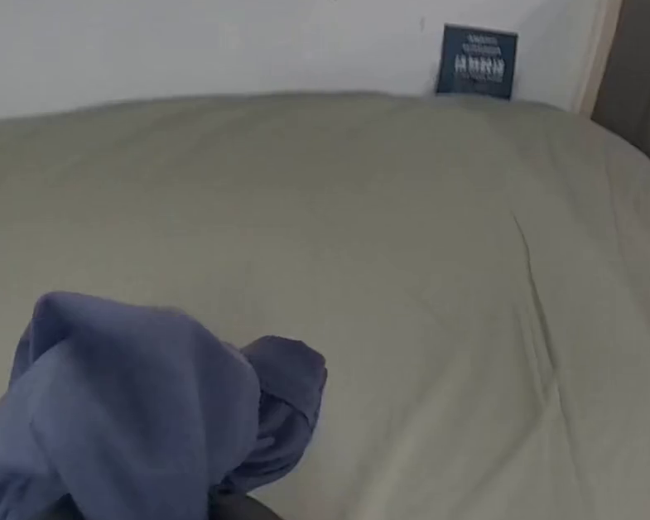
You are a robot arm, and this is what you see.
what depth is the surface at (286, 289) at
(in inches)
17.3 in from the camera.
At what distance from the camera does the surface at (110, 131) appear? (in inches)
About 24.7 in.
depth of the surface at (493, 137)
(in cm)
About 73.6 cm.
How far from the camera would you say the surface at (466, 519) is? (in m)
Maybe 0.307 m.
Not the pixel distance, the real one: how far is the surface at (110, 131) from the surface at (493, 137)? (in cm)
They're about 60.0 cm apart.
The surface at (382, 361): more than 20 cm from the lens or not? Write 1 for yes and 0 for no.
1
